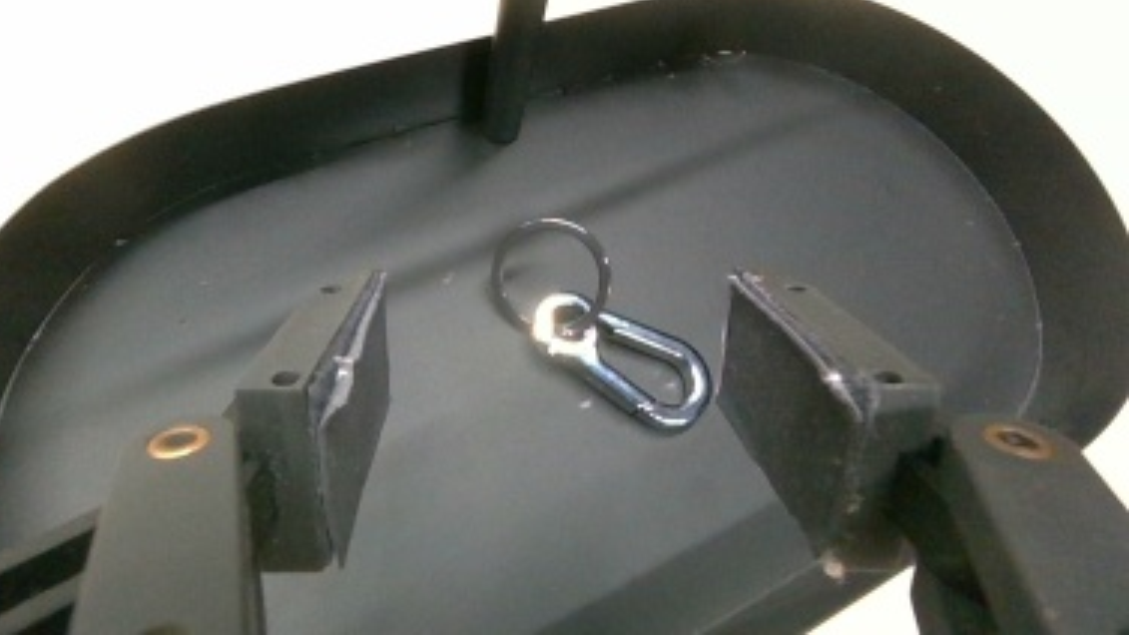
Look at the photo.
What is the real-world size of the silver carabiner clip at column 570, row 348 at its longest? Answer in millimetres. Somewhere around 49 mm.
How far should the jaws open to grab the silver carabiner clip at column 570, row 348? Answer in millimetres. I'd put it at 20 mm.
